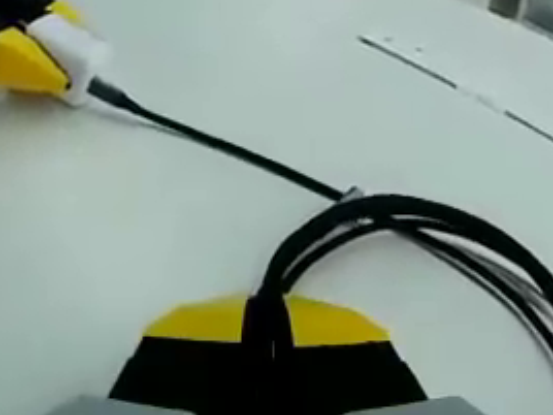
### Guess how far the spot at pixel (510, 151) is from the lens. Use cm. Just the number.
30.7

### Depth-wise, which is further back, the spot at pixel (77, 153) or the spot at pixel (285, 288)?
spot at pixel (77, 153)

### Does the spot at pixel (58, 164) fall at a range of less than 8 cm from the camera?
no

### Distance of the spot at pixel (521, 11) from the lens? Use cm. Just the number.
175.6

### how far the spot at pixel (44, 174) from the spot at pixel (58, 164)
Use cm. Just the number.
1.1

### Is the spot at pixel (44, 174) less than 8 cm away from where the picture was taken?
no

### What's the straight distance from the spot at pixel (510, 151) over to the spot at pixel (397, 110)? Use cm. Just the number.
9.8

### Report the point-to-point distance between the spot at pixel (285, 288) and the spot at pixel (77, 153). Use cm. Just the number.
12.5

